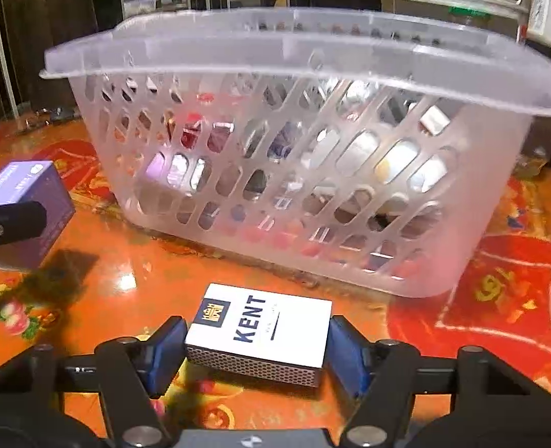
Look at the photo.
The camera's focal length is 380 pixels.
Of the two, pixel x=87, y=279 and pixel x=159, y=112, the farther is pixel x=87, y=279.
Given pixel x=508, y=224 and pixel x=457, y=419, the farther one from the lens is pixel x=508, y=224.
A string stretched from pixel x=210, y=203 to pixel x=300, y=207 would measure 5.4 centimetres.
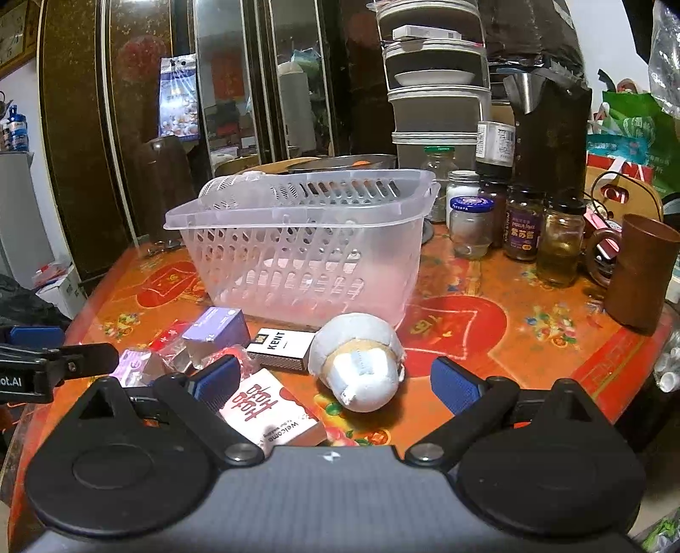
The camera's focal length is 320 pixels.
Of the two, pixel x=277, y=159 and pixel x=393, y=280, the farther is pixel x=277, y=159.
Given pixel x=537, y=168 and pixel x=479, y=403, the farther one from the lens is pixel x=537, y=168.
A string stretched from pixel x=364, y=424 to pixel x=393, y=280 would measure 12.5 centimetres.
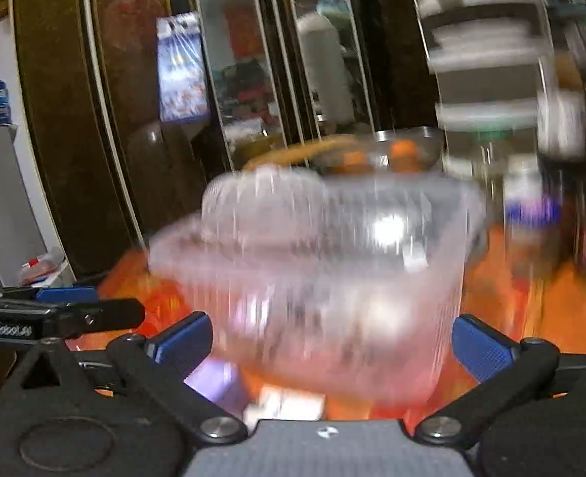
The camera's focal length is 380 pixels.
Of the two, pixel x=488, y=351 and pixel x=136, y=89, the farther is pixel x=136, y=89.
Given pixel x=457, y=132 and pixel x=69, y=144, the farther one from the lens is pixel x=69, y=144.
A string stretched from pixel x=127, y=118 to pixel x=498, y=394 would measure 132.7 centimetres.
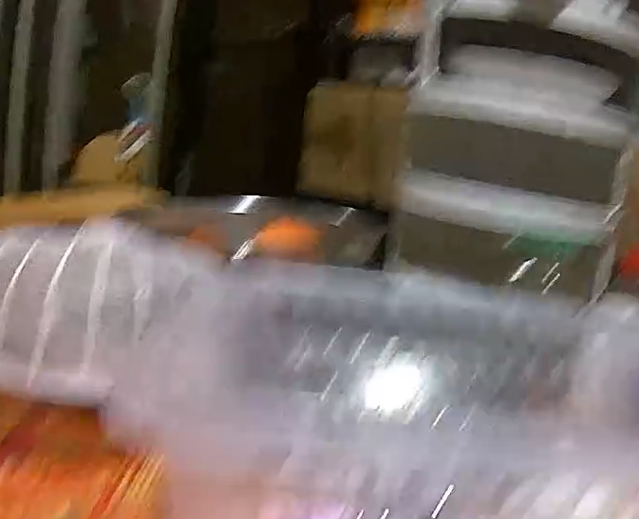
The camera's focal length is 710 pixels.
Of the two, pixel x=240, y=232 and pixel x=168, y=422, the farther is pixel x=240, y=232.
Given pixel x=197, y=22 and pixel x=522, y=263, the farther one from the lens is pixel x=197, y=22.
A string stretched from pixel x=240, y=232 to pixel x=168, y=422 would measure 70.3 centimetres.
